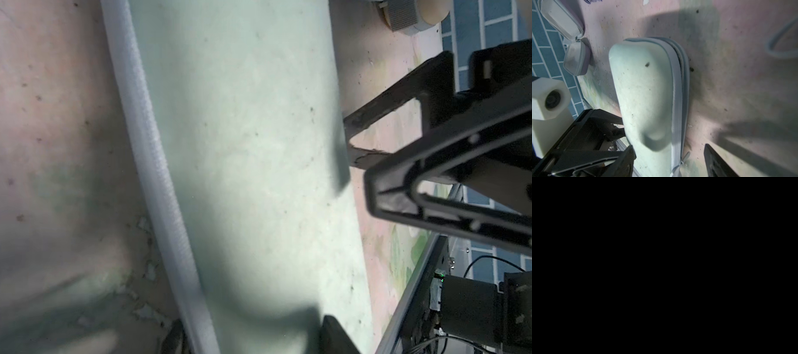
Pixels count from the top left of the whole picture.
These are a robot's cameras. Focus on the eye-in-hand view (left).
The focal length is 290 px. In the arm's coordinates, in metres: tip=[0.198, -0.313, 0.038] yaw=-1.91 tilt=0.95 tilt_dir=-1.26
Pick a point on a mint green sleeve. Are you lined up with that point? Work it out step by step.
Mint green sleeve: pixel (245, 111)
Going straight down, the gripper lands at: (255, 320)
Offset right in the image ~ -0.015 m
Offset up in the image ~ 0.061 m
Image right, in the arm's axes = (cos(yaw), sin(yaw)) = (cos(-1.91), sin(-1.91)) = (-0.333, -0.943)
Image up, in the arm's axes = (-sin(yaw), cos(yaw)) = (0.943, -0.333)
Move = offset right * image right + offset up * image up = -0.015 * (-0.333, -0.943) + 0.061 * (0.943, -0.333) = (0.063, -0.006) m
Goal = tip + move = (0.198, -0.313) + (0.063, -0.006) = (0.261, -0.319) m
Length of the move = sqrt(0.063**2 + (-0.006)**2) = 0.063 m
Lined up (within 0.02 m)? 0.063 >= 0.02, so no
